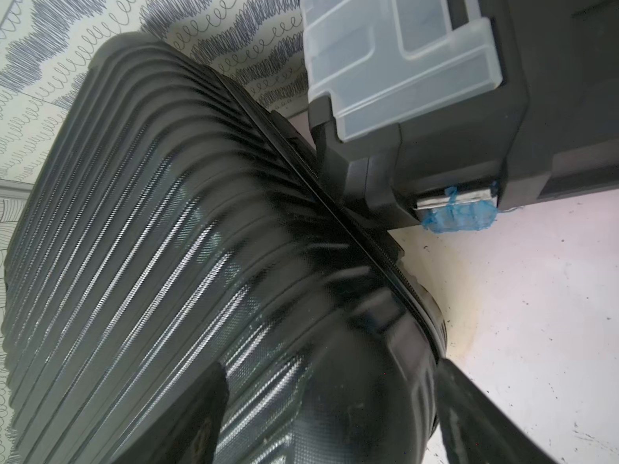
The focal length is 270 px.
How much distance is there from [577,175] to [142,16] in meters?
0.390

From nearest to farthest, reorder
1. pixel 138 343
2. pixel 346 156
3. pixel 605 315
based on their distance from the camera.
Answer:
pixel 346 156
pixel 138 343
pixel 605 315

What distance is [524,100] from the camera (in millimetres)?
102

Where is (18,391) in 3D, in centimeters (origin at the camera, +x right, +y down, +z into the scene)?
(-26.9, 13.8, 26.8)

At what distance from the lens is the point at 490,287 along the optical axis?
250 mm

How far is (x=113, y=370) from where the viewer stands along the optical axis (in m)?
0.193

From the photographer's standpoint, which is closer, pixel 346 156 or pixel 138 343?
pixel 346 156

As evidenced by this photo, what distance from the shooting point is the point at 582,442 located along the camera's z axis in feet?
0.683

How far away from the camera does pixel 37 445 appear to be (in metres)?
0.241

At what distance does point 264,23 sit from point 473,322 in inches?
14.52

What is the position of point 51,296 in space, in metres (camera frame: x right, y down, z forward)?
(-0.224, 0.052, 0.248)

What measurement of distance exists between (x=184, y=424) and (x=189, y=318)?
9.9 cm

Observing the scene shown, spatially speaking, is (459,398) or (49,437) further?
(49,437)

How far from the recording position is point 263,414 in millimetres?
131

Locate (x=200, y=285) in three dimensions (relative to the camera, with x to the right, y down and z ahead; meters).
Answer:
(-0.063, 0.029, 0.160)

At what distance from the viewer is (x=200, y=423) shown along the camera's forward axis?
7.9 cm

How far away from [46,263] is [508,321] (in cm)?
43.4

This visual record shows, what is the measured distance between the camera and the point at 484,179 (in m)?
0.138

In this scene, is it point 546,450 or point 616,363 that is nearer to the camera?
point 616,363

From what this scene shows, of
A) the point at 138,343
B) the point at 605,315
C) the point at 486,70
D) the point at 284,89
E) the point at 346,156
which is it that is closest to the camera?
the point at 486,70

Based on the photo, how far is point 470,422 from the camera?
0.232 feet

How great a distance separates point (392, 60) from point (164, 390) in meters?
0.217

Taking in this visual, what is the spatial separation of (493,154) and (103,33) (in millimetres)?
389
